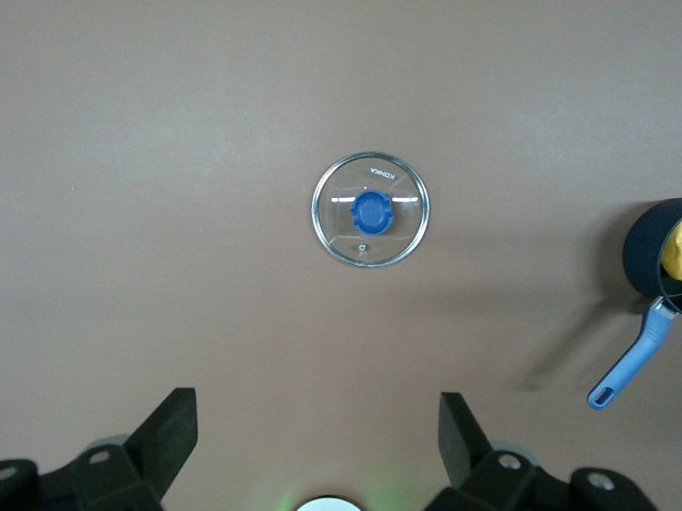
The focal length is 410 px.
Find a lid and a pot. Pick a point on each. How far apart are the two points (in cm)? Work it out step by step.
Lid: at (371, 209), depth ≈ 56.2 cm
Pot: at (642, 249), depth ≈ 57.6 cm
Difference in the image plane ≈ 38.6 cm
Depth difference = 57.6 − 56.2 = 1.4 cm
Total distance = √(difference in the image plane² + depth difference²) = √(38.6² + 1.4²) = 38.6 cm
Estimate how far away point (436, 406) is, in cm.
67.3
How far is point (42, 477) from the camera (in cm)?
10.5
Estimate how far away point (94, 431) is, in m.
0.692
